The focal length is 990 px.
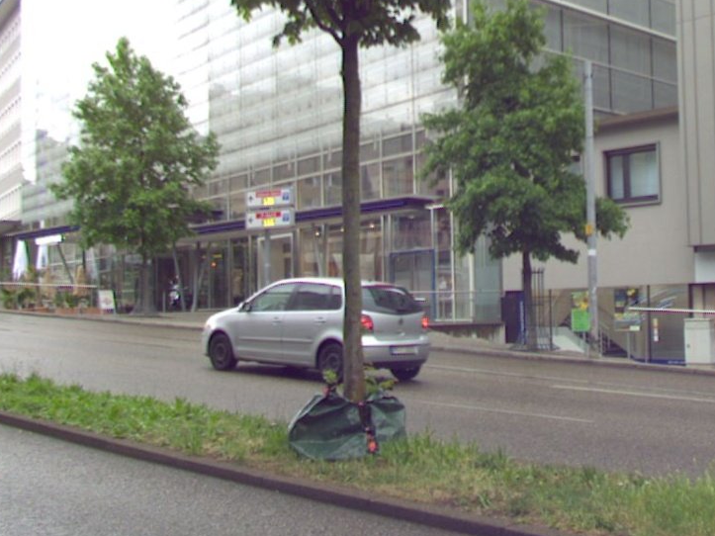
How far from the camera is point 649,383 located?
15.4 meters

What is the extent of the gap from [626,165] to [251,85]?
20626mm

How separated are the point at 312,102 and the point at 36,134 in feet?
107

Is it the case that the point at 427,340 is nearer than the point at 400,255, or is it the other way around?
the point at 427,340

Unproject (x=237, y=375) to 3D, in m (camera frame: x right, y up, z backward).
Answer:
(-1.76, -1.55, -14.88)

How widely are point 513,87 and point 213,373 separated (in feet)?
32.2

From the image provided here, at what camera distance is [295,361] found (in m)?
14.1

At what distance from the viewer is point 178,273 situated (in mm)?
45878

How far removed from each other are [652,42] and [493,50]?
22.7 meters

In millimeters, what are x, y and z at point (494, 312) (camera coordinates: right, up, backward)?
(4441, -1379, -31398)

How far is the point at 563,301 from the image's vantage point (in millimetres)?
32804

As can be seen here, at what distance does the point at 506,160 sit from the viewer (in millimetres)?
20437

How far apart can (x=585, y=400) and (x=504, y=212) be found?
8.09 meters

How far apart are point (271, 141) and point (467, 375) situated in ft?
94.8

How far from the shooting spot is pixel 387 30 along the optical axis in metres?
7.15

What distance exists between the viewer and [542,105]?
20742 mm

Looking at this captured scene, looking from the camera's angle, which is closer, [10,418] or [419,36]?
[419,36]

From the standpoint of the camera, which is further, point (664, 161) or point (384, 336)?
point (664, 161)

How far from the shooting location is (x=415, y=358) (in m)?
13.1

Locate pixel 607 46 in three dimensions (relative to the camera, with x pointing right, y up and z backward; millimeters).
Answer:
(10008, 8569, -38518)

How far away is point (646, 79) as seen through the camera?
132 feet

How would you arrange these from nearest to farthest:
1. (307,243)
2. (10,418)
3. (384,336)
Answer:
(10,418) < (384,336) < (307,243)

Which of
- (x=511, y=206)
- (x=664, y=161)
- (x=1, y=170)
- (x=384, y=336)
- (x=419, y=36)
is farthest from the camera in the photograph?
(x=1, y=170)
